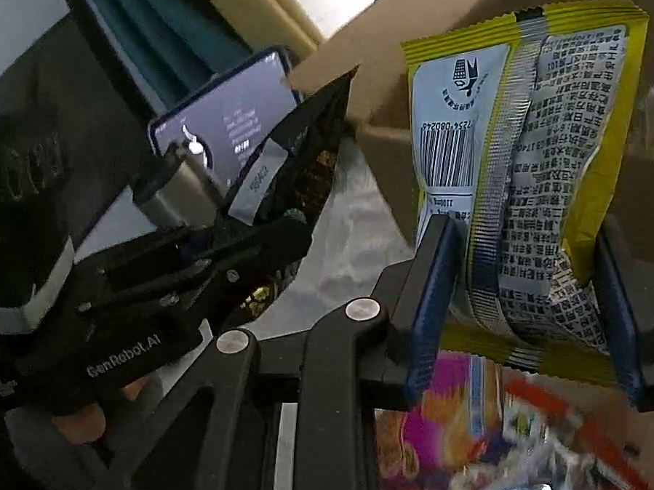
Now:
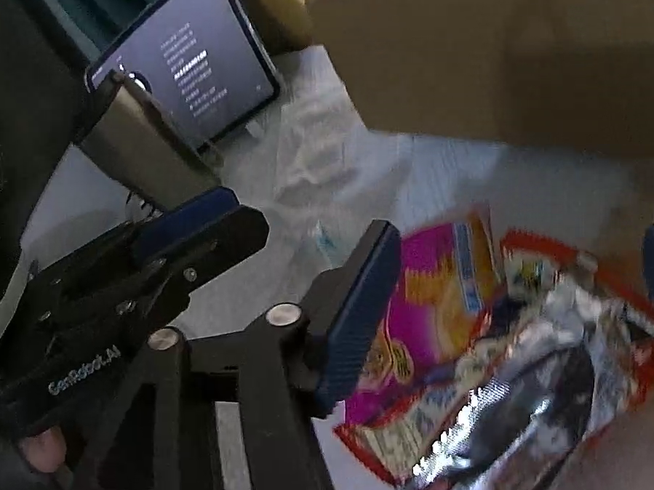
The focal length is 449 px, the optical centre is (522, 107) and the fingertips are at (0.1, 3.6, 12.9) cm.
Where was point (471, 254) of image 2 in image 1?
[481, 387]
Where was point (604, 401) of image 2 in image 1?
out of view
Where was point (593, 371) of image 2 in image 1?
out of view
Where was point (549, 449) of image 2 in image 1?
out of view
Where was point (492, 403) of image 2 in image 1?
out of view
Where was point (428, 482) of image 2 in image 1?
out of view
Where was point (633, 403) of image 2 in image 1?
out of view
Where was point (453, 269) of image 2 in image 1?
[464, 397]
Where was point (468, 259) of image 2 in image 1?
[478, 391]
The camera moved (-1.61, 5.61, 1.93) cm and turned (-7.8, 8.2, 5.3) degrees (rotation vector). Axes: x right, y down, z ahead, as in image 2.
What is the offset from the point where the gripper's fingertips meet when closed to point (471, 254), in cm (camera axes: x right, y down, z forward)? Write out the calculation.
Match in image 1: (481, 387)
Lens distortion: too large to triangulate
Depth ≈ 20.5 cm
Right of the camera ≈ -2.4 cm
Down from the camera ≈ 7.0 cm
Offset = (right, down, depth) − fingertips = (-2.4, 7.0, 20.5) − (0.1, 3.6, 12.9) = (-2.5, 3.4, 7.6) cm
Between the fingers? no
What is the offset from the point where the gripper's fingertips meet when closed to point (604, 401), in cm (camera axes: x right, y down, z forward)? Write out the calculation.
Match in image 1: out of view, so can't triangulate
Depth ≈ 13.4 cm
Right of the camera ≈ 2.9 cm
Down from the camera ≈ 10.6 cm
Offset = (right, down, depth) − fingertips = (2.9, 10.6, 13.4) − (0.1, 3.6, 12.9) = (2.8, 7.0, 0.5) cm
Between the fingers? no
